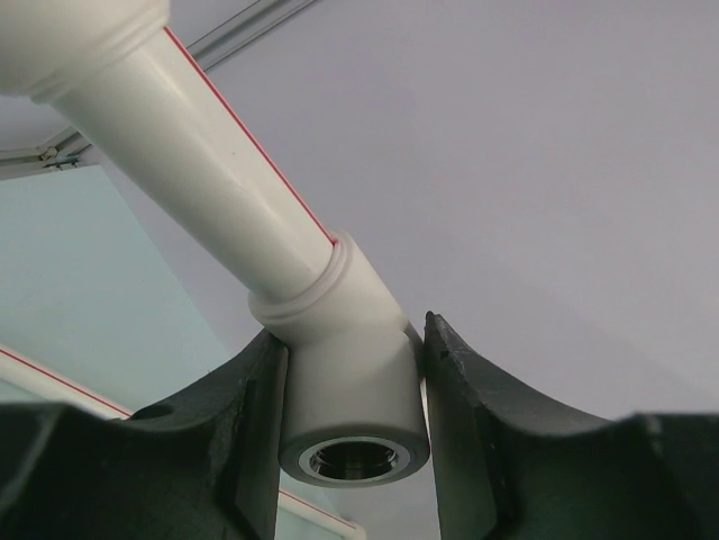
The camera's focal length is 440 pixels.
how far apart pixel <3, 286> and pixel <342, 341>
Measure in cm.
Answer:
47.1 centimetres
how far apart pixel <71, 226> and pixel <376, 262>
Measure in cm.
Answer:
39.7 centimetres
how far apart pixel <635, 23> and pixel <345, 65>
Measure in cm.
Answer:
35.1 centimetres
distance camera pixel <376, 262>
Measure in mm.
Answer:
636 millimetres
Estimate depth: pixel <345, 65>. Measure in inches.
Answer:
22.0 inches
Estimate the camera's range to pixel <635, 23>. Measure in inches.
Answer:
20.4 inches
